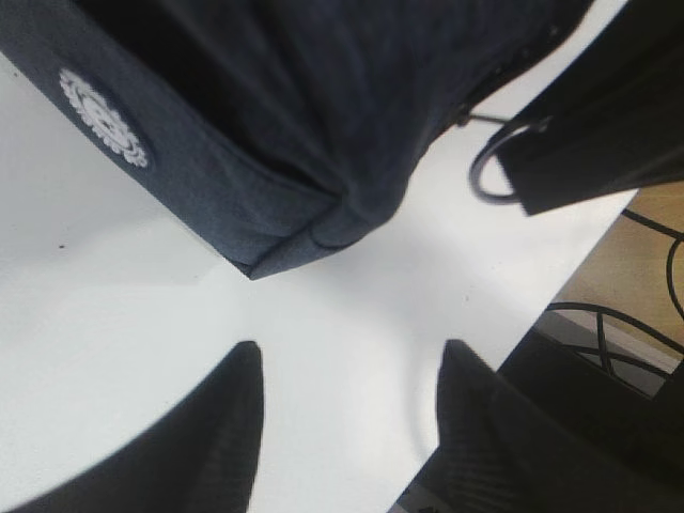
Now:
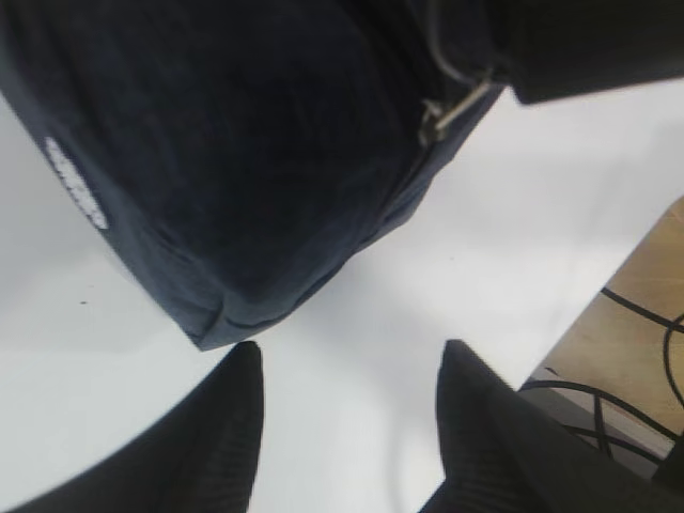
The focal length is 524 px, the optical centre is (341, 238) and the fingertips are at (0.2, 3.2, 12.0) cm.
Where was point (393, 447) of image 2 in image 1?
[412, 382]
